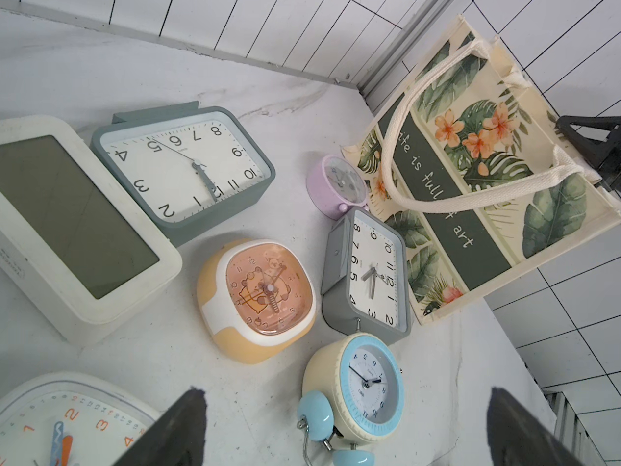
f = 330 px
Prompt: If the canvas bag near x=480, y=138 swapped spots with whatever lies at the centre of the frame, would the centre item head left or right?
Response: Right.

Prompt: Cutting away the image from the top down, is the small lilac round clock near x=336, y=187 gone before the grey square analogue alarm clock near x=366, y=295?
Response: Yes.

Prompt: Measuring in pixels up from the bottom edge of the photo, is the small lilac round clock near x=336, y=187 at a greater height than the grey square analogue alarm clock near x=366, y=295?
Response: Yes.

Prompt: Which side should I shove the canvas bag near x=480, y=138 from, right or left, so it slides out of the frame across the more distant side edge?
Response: Right.

